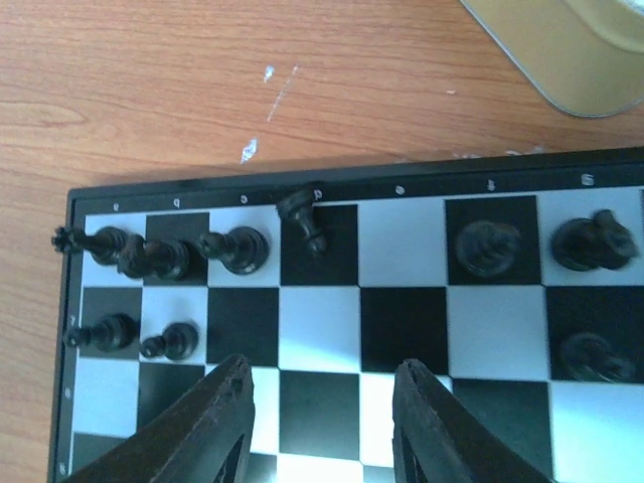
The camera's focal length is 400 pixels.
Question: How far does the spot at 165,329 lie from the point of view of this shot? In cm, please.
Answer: 15.8cm or so.

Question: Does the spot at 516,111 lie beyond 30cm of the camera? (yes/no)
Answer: No.

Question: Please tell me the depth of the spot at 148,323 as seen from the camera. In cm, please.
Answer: Depth: 16.7cm.

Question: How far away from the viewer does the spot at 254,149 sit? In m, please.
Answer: 0.184m, roughly.

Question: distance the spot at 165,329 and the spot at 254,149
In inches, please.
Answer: They're about 3.5in apart.

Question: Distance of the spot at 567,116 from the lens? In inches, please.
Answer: Depth: 6.0in.

